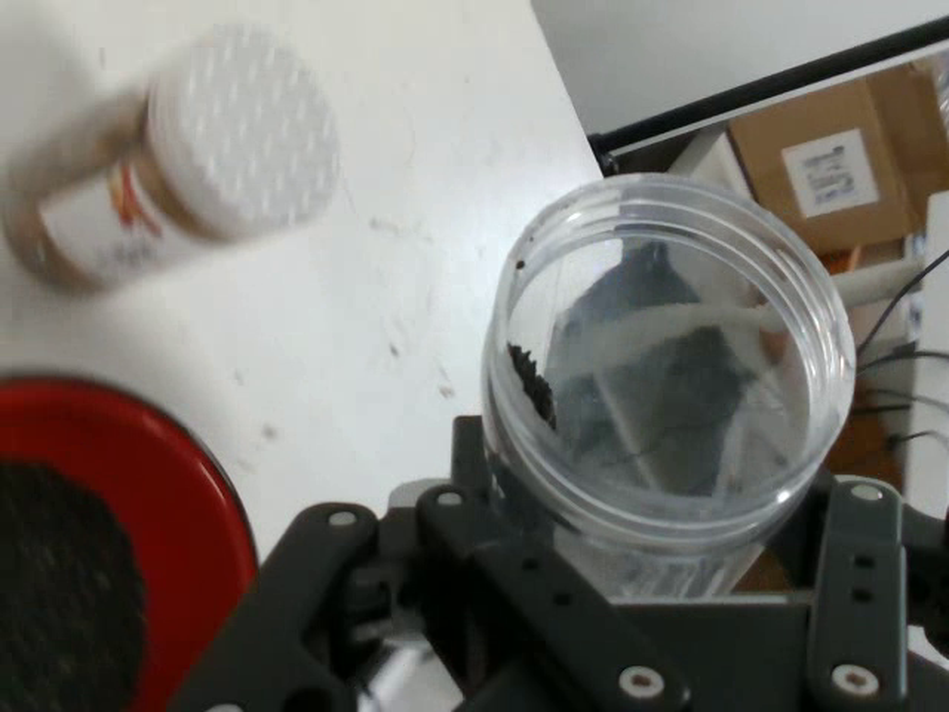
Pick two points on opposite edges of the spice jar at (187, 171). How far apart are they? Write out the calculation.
Actual size ~ 12.8 cm
Edge pixels: (33, 270), (318, 88)
Size in pixels = sqrt((318 - 33)**2 + (270 - 88)**2) = 338 px
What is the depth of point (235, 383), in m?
0.41
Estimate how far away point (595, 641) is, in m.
0.10
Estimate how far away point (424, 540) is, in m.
0.14
